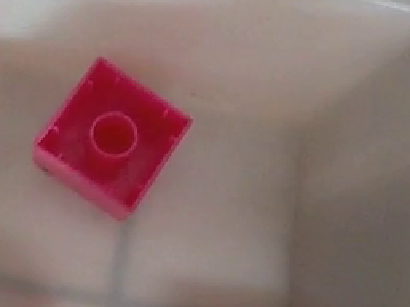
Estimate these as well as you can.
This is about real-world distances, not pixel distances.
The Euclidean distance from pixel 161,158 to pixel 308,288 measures 55 mm.
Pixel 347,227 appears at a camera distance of 165 mm.
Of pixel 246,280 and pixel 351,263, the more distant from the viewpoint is pixel 246,280.
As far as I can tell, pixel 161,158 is 171 mm from the camera.
